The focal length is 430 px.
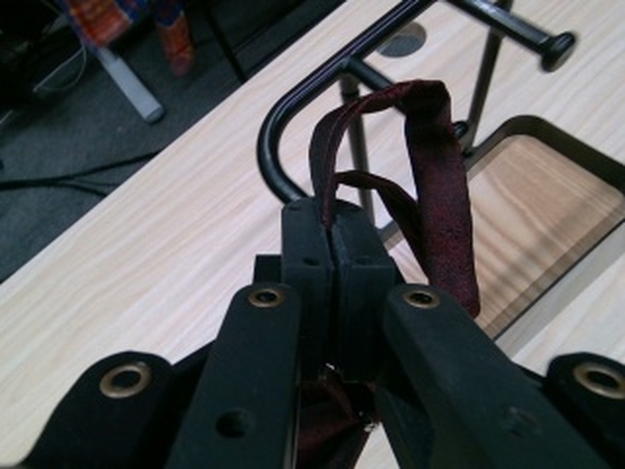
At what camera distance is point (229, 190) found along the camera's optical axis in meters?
0.38

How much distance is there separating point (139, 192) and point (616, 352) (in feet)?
1.28

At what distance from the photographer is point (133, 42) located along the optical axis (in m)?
1.55

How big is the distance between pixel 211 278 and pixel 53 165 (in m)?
1.31

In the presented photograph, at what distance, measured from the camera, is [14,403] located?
1.086ft

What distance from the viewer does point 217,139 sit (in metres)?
0.41

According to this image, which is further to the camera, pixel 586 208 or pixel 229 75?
pixel 229 75

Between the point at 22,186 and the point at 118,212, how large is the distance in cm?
124.3

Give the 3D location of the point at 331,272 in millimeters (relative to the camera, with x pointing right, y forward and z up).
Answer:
(4, 86, -8)

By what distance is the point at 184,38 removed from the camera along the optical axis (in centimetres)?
114.6

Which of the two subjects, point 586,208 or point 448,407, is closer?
point 448,407

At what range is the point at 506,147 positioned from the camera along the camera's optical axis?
32.2 centimetres

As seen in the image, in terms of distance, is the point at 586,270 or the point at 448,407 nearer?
the point at 448,407

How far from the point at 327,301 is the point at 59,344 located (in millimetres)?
346

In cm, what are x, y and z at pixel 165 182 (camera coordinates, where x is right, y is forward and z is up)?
(-14.0, 39.6, 4.9)

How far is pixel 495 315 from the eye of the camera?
0.28m

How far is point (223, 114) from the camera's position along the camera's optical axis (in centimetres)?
41.8

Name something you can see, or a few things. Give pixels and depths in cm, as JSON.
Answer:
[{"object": "strap", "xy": [438, 184], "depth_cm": 12.4}]
